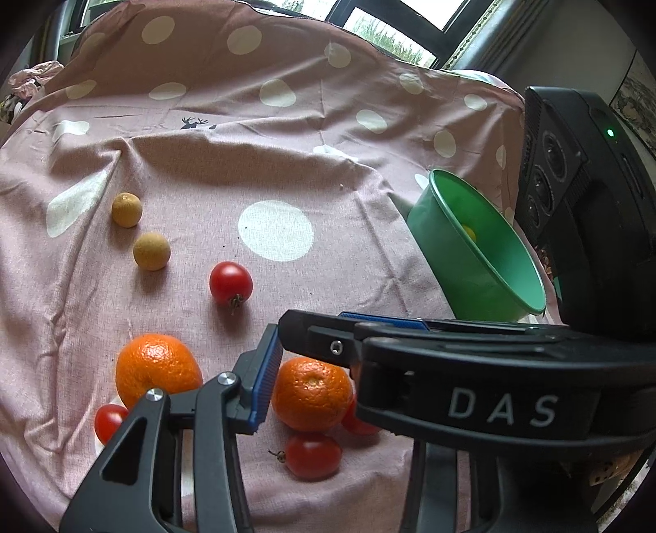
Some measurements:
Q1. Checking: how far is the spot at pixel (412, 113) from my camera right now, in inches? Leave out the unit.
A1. 18.8

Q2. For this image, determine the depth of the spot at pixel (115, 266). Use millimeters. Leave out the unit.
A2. 126

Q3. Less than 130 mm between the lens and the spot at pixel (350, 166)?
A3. No

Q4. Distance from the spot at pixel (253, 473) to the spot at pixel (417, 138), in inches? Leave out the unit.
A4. 23.7

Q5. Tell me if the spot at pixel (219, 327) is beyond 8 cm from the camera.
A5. Yes

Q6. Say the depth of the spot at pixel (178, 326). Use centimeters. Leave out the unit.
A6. 12.8

